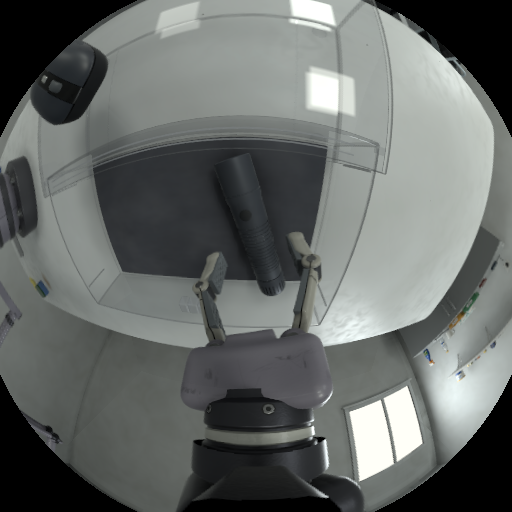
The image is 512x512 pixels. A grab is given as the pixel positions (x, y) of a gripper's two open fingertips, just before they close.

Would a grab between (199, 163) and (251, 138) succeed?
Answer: No

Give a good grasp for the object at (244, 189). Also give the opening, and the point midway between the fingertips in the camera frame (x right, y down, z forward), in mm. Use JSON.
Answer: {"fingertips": [[232, 236], [280, 223]], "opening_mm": 51, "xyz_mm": [0, -27, 171]}

